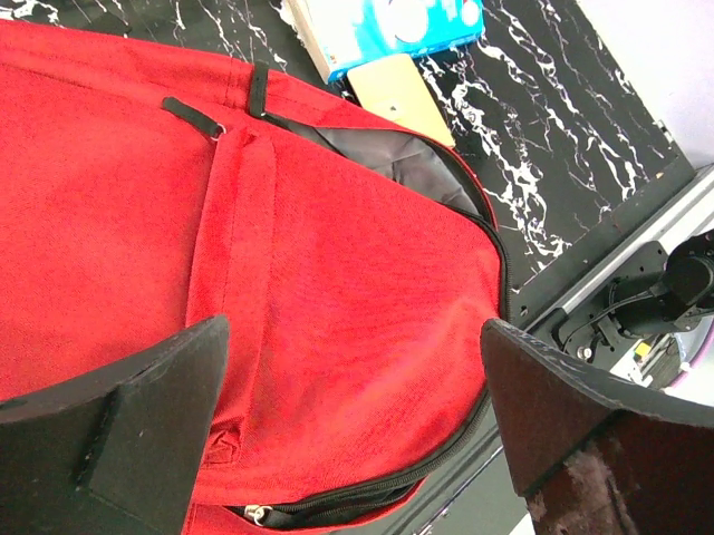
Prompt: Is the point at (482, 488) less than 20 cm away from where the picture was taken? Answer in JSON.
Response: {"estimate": false}

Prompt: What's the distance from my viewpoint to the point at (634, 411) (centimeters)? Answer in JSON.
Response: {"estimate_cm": 7}

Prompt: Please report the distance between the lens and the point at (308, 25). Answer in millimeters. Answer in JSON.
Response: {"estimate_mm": 402}

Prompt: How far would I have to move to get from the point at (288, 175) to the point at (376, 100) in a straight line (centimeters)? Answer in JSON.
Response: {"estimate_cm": 15}

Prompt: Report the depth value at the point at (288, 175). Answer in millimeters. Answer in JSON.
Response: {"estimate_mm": 319}

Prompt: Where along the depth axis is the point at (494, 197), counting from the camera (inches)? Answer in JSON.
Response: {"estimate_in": 18}

